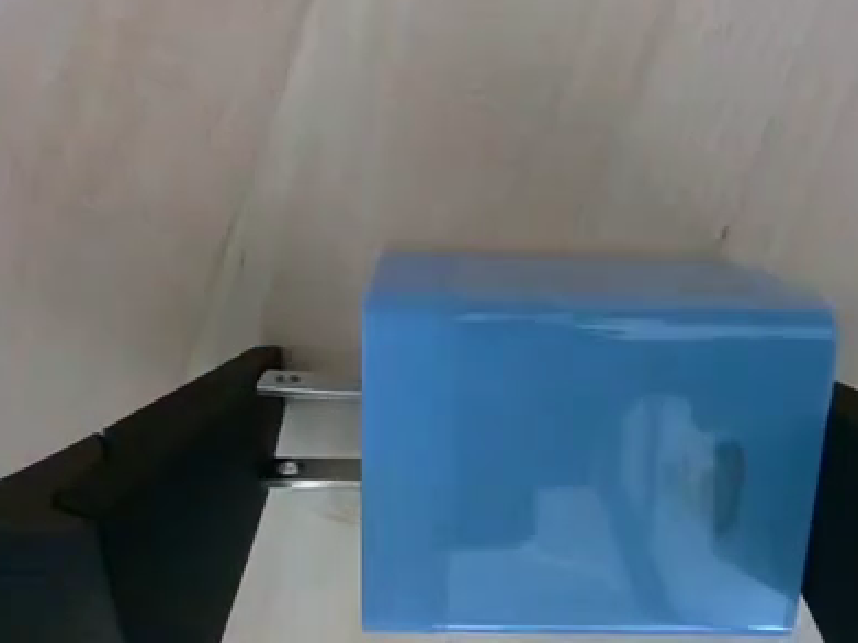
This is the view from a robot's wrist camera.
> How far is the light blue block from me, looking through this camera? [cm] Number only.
7.5
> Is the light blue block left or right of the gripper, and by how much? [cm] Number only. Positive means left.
-0.7
